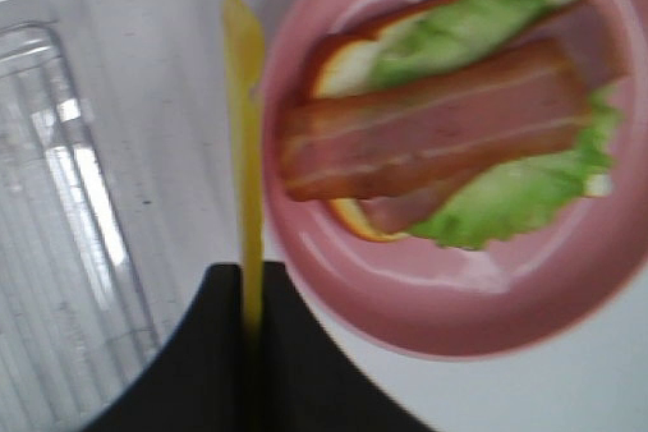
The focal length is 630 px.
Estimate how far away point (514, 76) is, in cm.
26.2
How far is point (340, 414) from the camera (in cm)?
7.0
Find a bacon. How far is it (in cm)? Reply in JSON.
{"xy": [515, 105], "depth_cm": 26.4}
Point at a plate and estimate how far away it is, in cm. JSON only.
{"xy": [427, 300], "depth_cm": 30.0}
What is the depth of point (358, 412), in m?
0.07
